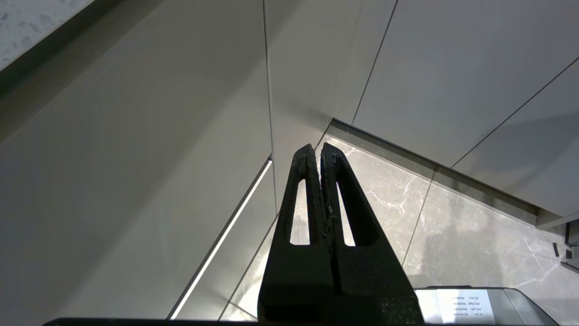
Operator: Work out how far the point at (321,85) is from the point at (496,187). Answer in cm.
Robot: About 64 cm
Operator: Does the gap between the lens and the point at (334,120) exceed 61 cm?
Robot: Yes
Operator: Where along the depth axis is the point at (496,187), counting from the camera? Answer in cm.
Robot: About 86 cm
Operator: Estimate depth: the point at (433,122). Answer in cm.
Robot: About 77 cm
